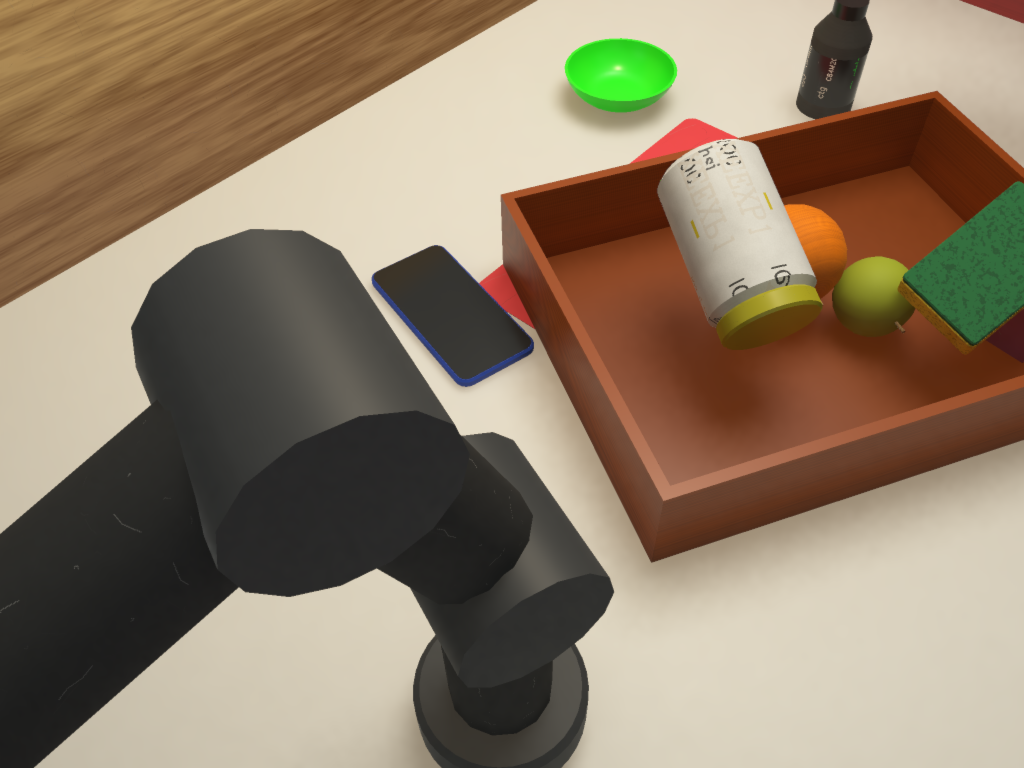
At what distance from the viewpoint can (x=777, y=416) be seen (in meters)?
0.69

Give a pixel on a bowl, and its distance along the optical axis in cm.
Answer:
[620, 74], 96.4 cm

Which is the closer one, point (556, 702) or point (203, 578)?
point (203, 578)

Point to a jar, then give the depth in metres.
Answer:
(739, 244), 0.620 metres

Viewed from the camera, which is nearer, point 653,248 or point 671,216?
point 671,216

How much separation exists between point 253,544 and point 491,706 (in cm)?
26.4

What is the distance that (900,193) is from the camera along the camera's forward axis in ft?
2.76

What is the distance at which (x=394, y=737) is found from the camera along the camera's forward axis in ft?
1.79

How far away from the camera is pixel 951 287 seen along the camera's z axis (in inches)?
25.58

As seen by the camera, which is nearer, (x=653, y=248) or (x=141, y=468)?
(x=141, y=468)

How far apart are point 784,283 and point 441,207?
34.7cm

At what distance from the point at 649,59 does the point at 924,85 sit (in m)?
0.28

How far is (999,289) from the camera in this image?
64.2 cm

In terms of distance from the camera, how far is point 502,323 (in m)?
0.74

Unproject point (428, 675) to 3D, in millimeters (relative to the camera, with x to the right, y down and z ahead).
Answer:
(-47, 165, 533)

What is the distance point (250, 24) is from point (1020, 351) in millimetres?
774

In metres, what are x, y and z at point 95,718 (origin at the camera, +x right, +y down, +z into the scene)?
(-0.246, 0.198, 0.556)

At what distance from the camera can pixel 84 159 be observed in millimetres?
900

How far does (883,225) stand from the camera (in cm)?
81.4
